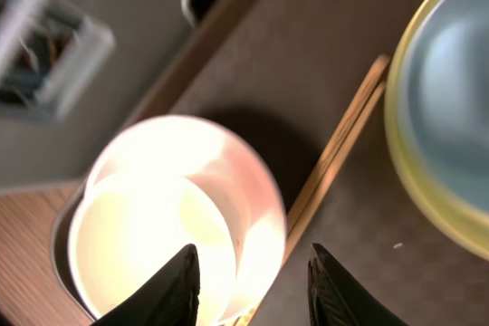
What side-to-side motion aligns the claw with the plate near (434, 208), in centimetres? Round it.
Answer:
right 11 centimetres
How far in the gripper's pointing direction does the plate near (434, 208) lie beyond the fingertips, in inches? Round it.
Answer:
approximately 3 inches
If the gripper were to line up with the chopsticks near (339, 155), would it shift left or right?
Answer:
right
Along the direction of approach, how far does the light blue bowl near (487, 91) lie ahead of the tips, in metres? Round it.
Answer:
approximately 0.10 metres
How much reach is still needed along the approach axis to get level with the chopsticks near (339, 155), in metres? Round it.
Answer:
approximately 0.10 metres
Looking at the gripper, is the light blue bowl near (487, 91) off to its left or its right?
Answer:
right
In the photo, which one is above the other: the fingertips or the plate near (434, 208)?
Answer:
the plate near (434, 208)
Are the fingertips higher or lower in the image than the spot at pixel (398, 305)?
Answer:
higher
